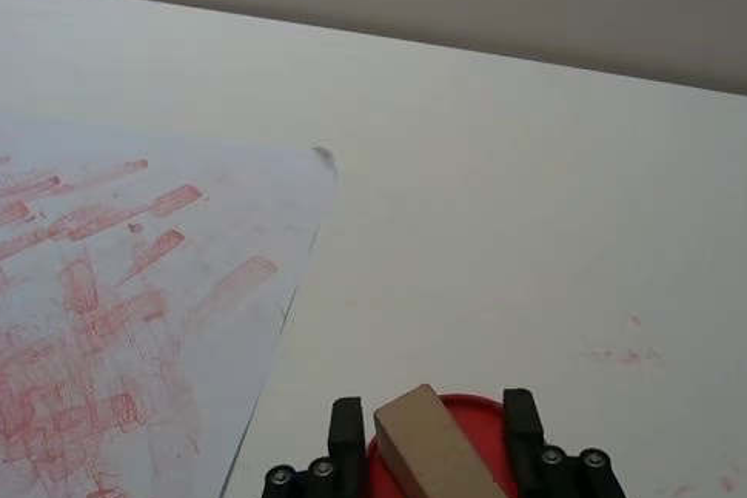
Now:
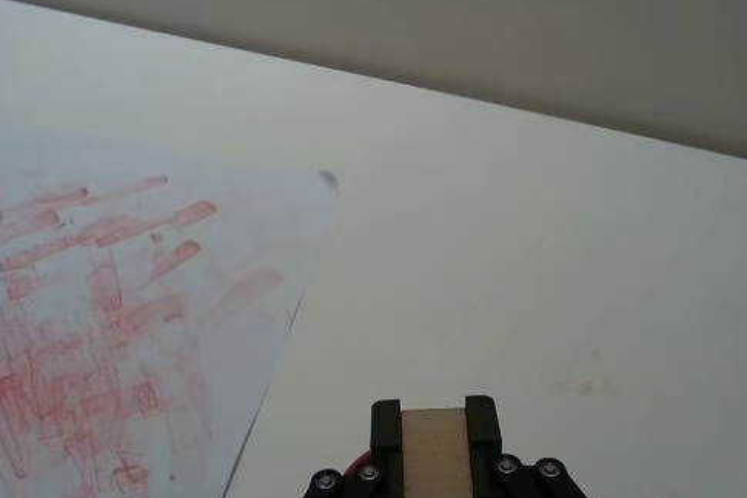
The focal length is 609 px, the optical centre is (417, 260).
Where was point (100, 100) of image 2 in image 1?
[73, 80]
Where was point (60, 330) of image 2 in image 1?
[29, 336]
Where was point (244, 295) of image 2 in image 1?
[232, 288]
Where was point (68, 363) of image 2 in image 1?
[38, 372]
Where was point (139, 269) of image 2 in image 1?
[116, 263]
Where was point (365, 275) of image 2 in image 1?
[367, 261]
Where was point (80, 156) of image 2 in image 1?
[51, 141]
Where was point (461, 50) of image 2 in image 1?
[466, 6]
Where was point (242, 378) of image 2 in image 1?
[232, 383]
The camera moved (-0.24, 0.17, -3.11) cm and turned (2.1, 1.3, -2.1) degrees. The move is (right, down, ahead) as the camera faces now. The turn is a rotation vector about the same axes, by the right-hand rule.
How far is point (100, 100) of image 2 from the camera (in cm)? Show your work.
In image 1: (73, 80)
Lens distortion: small
Corrected for the turn = (73, 80) rotated by (-2.1, -1.3, 2.1) degrees = (65, 89)
Disparity in x = 65 - 100 = -35 px
Pixels from centre = 65 - 417 = -352 px
Depth = (focal length · move right - pixels from centre · move ahead) / disparity = (609 · (-0.24) - (-352) · (-3.11)) / (-35) = (-146.16 - 1094.72) / (-35) = -1240.88 / (-35) = 35.5 cm
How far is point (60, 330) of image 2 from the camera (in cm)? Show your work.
In image 1: (29, 336)
Lens distortion: small
Corrected for the turn = (29, 336) rotated by (-2.1, -1.3, 2.1) degrees = (4, 345)
Disparity in x = 4 - 60 = -56 px
Pixels from centre = 4 - 417 = -413 px
Depth = (focal length · move right - pixels from centre · move ahead) / disparity = (609 · (-0.24) - (-413) · (-3.11)) / (-56) = (-146.16 - 1284.43) / (-56) = -1430.59 / (-56) = 25.5 cm
